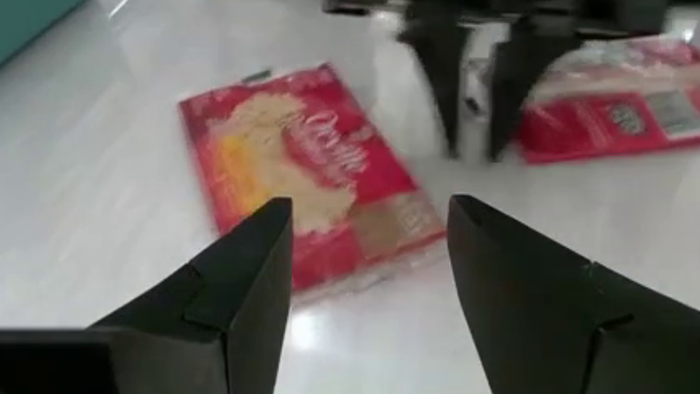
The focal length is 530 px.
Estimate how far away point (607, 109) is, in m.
0.319
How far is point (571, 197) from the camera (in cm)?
28.5
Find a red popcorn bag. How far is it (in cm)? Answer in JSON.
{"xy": [287, 143], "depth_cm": 30.5}
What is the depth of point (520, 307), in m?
0.075
